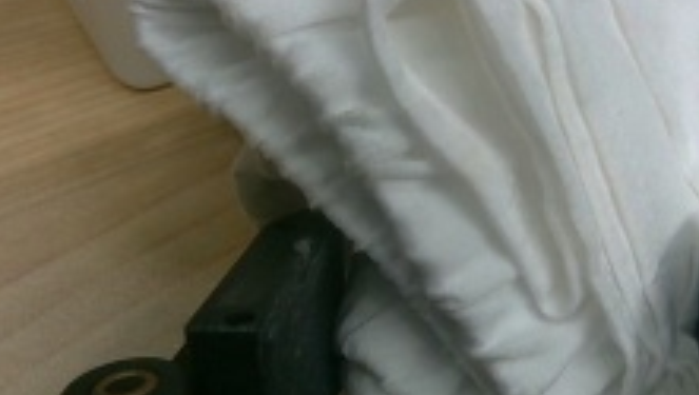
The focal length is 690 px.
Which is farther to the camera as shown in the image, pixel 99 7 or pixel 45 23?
pixel 45 23

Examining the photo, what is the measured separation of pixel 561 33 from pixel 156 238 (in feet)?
0.266

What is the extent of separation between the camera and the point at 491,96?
0.279 feet

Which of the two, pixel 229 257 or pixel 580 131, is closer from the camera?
pixel 580 131

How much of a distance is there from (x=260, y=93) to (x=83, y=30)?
0.246 feet

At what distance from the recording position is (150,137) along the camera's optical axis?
0.142m

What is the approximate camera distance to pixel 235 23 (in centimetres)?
9.1

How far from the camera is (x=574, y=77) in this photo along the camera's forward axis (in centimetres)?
8.8

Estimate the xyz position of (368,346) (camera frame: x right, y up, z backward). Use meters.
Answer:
(0.003, -0.020, -0.090)

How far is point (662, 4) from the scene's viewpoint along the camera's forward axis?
0.366 feet

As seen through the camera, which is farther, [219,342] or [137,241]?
[137,241]

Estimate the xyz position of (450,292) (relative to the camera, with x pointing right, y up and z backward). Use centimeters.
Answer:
(1.3, -1.2, -8.3)

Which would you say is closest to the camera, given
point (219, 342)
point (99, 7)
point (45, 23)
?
point (219, 342)

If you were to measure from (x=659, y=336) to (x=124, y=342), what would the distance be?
86 mm

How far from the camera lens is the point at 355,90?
0.086 meters

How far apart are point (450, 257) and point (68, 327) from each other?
0.231 feet

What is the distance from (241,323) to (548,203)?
0.040 meters

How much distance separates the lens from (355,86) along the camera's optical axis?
86 millimetres

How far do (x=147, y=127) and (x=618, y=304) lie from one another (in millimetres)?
98

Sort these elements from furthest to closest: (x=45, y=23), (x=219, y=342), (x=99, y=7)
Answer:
(x=45, y=23) → (x=99, y=7) → (x=219, y=342)

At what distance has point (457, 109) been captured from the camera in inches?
3.37

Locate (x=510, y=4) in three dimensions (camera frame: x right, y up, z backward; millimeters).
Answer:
(20, 24, -85)

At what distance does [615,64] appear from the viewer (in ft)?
0.301
